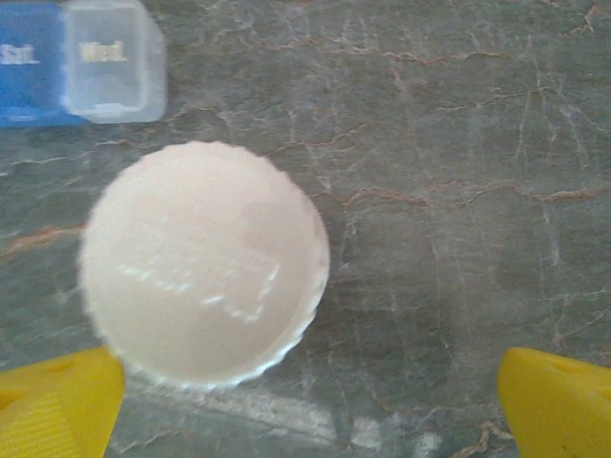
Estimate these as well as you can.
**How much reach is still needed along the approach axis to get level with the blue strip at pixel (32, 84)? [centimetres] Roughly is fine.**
~7 cm

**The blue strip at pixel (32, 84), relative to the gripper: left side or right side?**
Left

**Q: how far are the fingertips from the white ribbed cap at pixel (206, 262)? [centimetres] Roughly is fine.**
~5 cm

